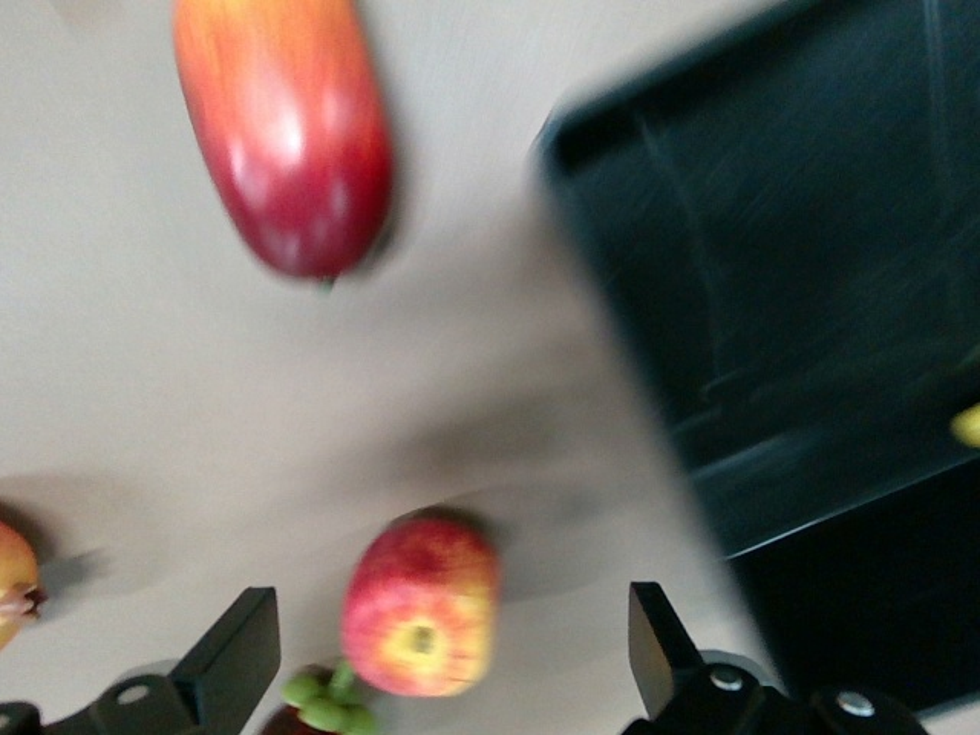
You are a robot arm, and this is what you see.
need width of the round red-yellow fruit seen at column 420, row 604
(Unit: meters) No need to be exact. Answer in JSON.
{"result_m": 0.06}
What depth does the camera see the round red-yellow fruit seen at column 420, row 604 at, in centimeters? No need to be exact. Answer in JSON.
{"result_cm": 24}
